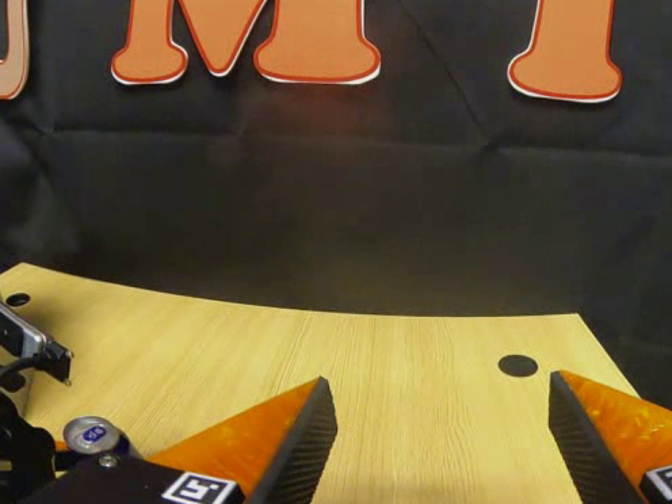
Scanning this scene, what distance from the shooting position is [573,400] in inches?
4.63

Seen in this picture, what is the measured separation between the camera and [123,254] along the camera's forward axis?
655 mm

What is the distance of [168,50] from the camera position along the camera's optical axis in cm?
45.5

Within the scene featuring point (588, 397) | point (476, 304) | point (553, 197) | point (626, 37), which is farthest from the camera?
point (476, 304)

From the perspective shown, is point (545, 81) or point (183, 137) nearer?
point (545, 81)

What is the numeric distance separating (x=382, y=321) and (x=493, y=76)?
419mm

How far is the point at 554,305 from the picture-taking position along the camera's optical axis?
625 mm

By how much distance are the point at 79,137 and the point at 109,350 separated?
1.109 feet

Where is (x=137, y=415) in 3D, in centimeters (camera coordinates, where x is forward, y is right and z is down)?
(42.3, -23.1, 21.3)

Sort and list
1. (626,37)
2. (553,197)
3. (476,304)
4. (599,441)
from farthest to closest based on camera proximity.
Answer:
(476,304), (553,197), (626,37), (599,441)

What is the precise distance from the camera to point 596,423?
10.1 cm

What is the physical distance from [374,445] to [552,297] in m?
0.392

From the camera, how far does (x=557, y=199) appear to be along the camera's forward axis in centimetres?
51.5

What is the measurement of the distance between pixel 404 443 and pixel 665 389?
61.0cm

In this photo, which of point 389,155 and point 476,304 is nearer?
point 389,155

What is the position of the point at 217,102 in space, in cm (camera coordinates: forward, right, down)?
(48.9, -15.2, -19.9)

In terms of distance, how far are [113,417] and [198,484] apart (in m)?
0.425

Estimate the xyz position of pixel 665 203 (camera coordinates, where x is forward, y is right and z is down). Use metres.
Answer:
(0.495, 0.476, -0.064)

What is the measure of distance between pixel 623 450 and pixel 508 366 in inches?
18.72

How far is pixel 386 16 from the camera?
41.0 centimetres

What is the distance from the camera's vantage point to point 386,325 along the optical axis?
0.631 m

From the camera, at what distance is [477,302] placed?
633 millimetres

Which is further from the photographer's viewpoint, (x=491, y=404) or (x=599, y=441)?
(x=491, y=404)
